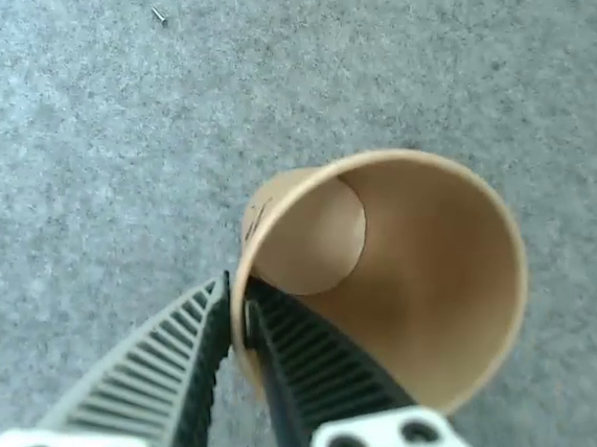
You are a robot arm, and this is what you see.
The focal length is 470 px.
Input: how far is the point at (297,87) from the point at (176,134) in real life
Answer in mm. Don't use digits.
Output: Fifty-six millimetres
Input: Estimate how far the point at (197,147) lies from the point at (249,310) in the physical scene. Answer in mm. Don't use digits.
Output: Ninety-seven millimetres
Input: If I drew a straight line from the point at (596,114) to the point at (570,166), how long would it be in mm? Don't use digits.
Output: Thirty-two millimetres
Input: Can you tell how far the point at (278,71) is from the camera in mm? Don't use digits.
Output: Two hundred two millimetres
